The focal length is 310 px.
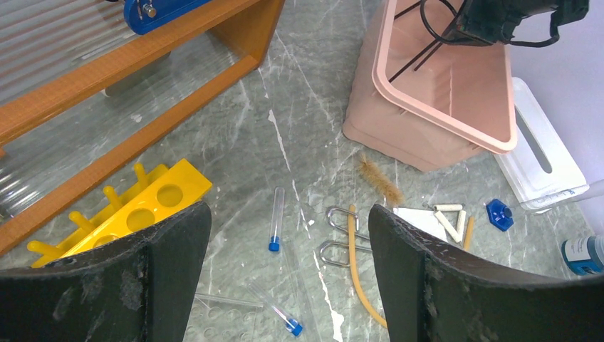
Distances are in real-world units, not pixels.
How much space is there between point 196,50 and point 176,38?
20.6cm

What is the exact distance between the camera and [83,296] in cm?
6.3

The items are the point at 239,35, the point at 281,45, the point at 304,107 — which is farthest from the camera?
the point at 281,45

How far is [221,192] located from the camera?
388 mm

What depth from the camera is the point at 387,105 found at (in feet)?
1.22

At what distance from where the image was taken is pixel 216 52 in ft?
1.51

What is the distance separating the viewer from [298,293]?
37.5cm

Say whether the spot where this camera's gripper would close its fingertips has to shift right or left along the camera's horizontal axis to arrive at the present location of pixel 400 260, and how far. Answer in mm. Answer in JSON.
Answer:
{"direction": "right", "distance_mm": 39}

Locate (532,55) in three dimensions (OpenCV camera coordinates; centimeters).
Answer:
(54.1, -27.4, 71.1)

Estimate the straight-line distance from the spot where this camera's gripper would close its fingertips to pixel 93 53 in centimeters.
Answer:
21.2

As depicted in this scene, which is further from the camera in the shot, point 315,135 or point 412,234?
point 315,135

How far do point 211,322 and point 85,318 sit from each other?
11.95 inches

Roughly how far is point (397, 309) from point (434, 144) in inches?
14.14

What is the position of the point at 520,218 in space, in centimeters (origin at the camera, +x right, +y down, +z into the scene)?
(40.0, 8.3, 55.6)

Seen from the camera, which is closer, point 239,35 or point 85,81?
point 85,81

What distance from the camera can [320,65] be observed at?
52.8cm

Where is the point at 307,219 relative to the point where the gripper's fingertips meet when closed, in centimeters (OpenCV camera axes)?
(1.4, 4.5, 26.5)

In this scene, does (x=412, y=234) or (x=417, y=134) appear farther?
(x=417, y=134)

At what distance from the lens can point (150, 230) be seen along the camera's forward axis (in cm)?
10.5

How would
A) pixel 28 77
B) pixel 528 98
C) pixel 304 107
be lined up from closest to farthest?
1. pixel 28 77
2. pixel 304 107
3. pixel 528 98

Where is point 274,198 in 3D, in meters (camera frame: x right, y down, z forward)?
(-0.035, 0.034, 0.408)

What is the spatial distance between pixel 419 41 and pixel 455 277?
23.37 inches

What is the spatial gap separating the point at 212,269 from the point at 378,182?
261mm

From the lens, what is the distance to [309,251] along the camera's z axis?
399 mm

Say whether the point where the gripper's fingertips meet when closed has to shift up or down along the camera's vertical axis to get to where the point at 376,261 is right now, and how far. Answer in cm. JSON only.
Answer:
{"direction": "down", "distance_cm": 2.1}

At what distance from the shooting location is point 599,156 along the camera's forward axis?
2.075ft

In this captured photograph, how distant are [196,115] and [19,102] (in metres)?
0.22
